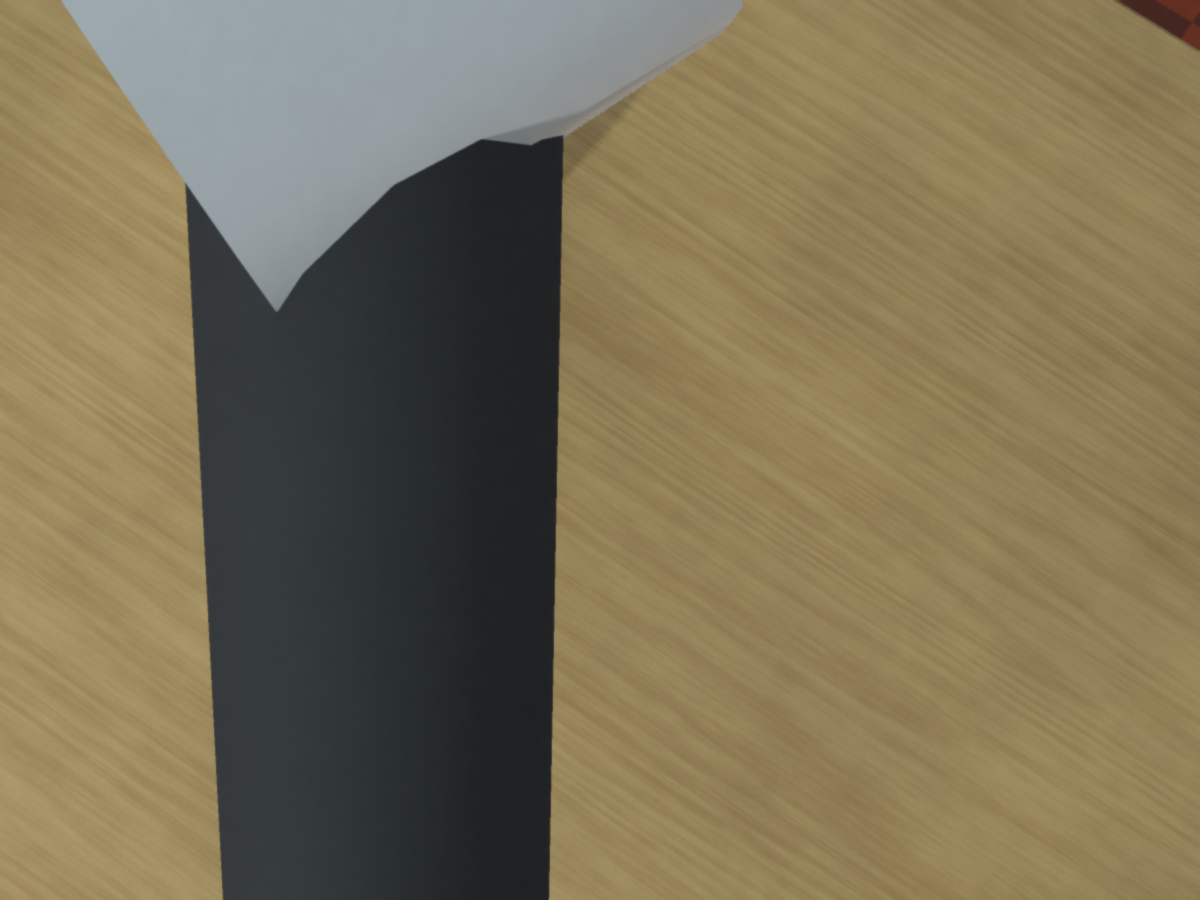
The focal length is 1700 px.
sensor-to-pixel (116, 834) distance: 50 centimeters
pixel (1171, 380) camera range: 52 centimeters
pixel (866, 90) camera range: 54 centimeters
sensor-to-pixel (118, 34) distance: 20 centimeters
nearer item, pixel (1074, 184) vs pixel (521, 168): pixel (521, 168)
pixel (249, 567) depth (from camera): 25 centimeters
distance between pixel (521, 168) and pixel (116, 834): 33 centimeters
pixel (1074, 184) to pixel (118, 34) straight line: 39 centimeters
